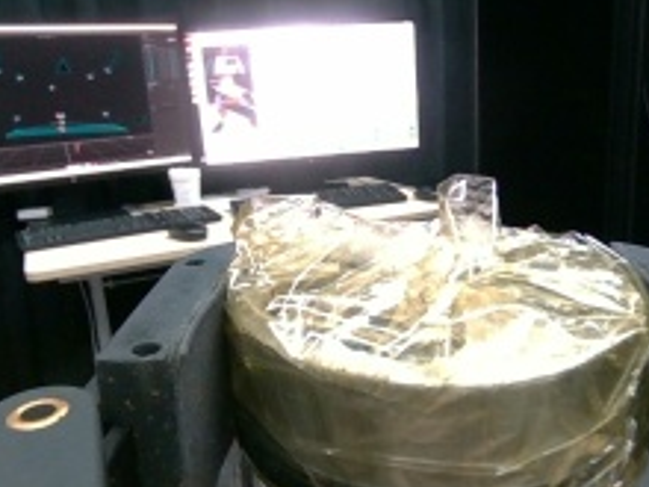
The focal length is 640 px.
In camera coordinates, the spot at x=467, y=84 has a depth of 7.3ft.
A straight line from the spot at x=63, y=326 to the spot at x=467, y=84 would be 5.1ft long.
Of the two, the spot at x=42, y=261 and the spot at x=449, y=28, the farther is the spot at x=449, y=28.
